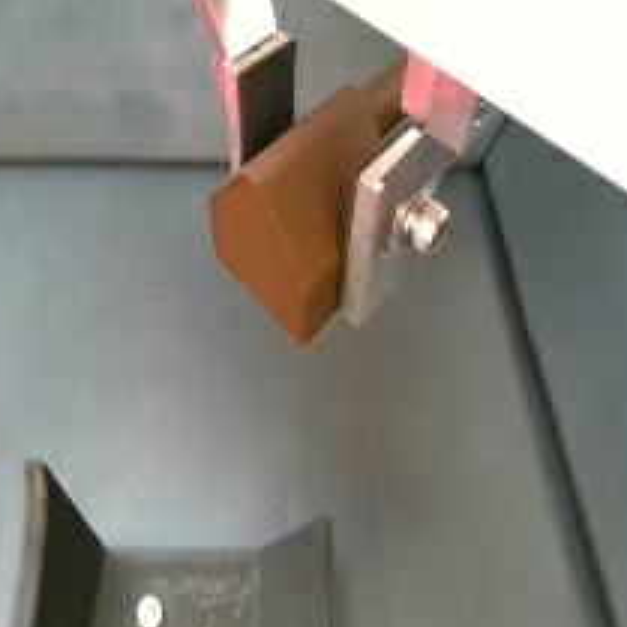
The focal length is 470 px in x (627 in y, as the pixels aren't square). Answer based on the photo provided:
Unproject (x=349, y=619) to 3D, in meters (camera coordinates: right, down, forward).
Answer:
(0.016, 0.100, 0.201)

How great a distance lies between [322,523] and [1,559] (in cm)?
15.1

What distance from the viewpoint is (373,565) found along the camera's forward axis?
0.698 ft

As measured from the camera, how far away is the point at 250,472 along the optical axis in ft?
0.757

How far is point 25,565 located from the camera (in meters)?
0.145

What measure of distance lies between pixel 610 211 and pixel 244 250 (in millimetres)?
217

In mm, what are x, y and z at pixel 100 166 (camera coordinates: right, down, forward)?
(-156, -81, 335)

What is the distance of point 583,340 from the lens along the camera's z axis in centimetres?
24.7

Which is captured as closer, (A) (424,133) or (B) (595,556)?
(A) (424,133)

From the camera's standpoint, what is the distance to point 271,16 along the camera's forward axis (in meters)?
0.139

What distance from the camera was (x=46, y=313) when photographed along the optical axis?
271 mm

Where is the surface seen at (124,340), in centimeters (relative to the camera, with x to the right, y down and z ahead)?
(-10.9, 1.2, 26.4)

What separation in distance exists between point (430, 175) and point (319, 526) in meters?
0.113

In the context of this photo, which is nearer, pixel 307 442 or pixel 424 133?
pixel 424 133

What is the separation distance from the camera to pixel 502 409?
10.06 inches

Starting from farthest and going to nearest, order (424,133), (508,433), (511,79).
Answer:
(508,433) > (424,133) > (511,79)

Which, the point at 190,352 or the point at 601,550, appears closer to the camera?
the point at 601,550

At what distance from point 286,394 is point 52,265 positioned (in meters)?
0.166

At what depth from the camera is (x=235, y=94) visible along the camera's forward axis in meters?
0.133

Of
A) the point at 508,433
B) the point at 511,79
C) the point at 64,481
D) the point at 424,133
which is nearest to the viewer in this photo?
the point at 511,79

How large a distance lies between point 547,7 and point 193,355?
22.6 cm

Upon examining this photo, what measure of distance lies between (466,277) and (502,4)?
0.241m

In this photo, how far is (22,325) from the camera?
0.266 m
